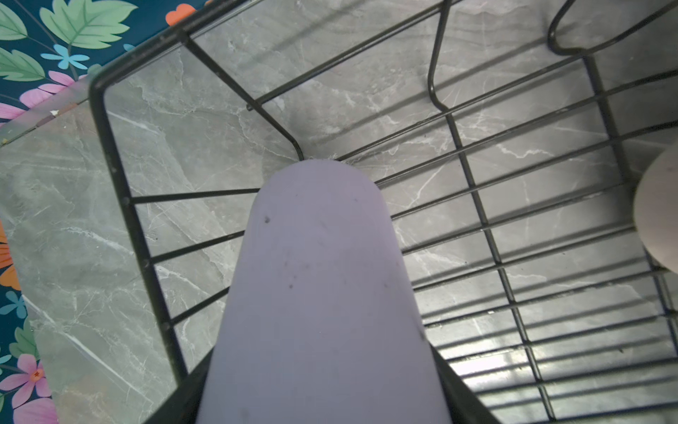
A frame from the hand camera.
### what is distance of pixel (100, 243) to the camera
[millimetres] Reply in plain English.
Pixel (100, 243) is at a depth of 255 mm.

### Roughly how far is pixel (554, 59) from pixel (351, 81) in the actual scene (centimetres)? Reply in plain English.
Straight-line distance, pixel (554, 59) to pixel (351, 81): 14.0 cm.

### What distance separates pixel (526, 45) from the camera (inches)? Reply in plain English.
Relative to the camera, pixel (526, 45) sits at a depth of 6.5 in.

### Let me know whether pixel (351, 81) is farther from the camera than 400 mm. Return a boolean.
false

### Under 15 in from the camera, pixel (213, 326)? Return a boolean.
true

